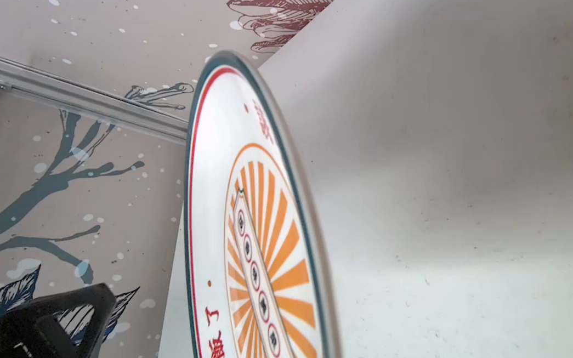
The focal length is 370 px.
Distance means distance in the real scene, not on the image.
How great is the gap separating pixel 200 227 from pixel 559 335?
20.7 cm

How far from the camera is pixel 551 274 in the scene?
19.3 centimetres

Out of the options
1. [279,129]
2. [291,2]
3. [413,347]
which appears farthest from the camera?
[291,2]

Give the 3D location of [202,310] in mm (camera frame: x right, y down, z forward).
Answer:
(-47, 70, 225)

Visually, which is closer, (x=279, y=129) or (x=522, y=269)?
(x=279, y=129)

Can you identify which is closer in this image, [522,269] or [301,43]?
[522,269]

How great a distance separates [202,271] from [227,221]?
47 mm

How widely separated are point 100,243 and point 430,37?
69.6cm

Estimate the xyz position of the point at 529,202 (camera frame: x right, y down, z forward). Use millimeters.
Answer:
(152, 14, 211)

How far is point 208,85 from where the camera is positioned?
0.169 m

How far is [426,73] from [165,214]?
2.191 feet

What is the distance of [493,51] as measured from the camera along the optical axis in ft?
0.830

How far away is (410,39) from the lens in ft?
1.084

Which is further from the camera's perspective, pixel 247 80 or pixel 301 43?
pixel 301 43

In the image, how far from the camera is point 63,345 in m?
0.274

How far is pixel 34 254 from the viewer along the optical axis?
2.330ft

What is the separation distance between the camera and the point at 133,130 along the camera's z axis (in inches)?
32.92

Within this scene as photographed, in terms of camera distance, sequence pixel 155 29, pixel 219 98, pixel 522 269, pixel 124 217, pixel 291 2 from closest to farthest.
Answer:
pixel 219 98
pixel 522 269
pixel 291 2
pixel 155 29
pixel 124 217

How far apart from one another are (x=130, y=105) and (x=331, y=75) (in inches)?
20.97

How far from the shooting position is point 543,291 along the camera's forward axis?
0.195 meters

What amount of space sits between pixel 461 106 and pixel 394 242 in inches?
4.52

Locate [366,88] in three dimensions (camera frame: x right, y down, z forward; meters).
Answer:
(0.084, -0.088, 0.371)

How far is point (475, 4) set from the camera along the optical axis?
0.276 metres
